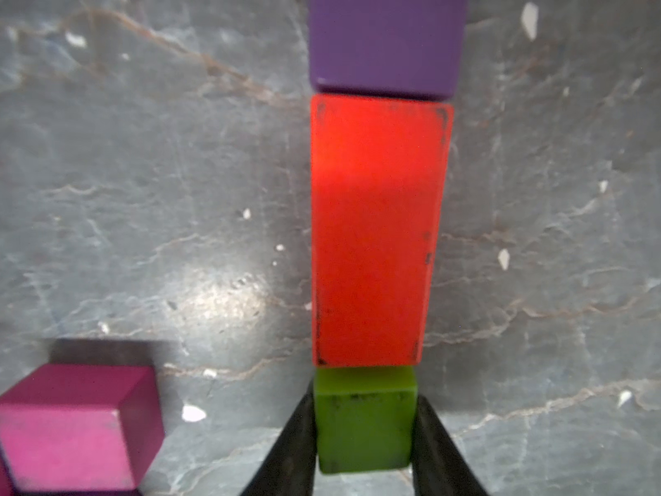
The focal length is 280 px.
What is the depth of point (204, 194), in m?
0.071
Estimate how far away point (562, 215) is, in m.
0.081
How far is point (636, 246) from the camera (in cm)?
8.7
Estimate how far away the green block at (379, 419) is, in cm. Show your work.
Physical size: about 2.8 cm
Opposite edges: (315, 421), (414, 418)
Size in the image = sqrt((414 - 315)^2 + (421 - 418)^2) = 99 px
Distance = focal length * physical size / size in the image = 280 * 2.8 / 99 = 7.9 cm
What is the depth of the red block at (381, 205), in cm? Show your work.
Physical size: about 5.9 cm
Opposite edges: (381, 98), (381, 365)
Size in the image = 365 - 98 = 267 px
Distance = focal length * physical size / size in the image = 280 * 5.9 / 267 = 6.2 cm
